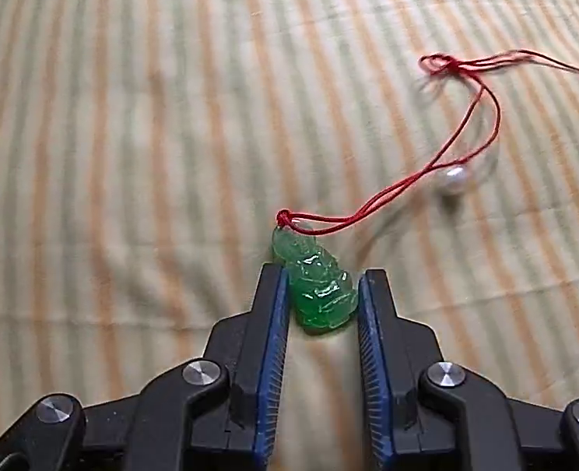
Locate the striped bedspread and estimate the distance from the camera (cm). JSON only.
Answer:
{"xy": [7, 136], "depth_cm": 13.2}

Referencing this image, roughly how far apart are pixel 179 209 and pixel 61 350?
5.1cm

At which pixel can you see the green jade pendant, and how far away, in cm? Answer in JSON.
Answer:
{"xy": [317, 291], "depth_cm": 12.2}

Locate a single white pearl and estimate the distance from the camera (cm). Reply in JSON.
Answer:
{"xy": [453, 183], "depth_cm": 14.0}

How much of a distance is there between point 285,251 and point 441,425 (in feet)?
0.213

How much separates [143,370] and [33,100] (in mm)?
93

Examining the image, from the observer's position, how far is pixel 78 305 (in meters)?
0.118

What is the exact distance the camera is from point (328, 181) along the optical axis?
0.137 m

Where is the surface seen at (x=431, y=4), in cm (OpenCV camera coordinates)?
(5.6, -9.0, 16.7)

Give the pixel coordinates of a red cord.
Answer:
(451, 144)

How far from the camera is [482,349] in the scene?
122 mm

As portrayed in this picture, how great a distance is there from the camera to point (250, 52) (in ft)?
0.497

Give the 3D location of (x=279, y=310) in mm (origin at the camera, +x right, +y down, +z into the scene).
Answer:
(-2, 17, 106)

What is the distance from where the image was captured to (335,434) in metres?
0.113

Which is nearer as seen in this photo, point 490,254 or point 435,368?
point 435,368

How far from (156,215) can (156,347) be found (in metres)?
0.036

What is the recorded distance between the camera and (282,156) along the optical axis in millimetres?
139

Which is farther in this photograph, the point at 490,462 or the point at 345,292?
the point at 345,292

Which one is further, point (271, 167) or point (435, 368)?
point (271, 167)

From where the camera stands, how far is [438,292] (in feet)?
0.419

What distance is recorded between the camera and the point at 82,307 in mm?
118
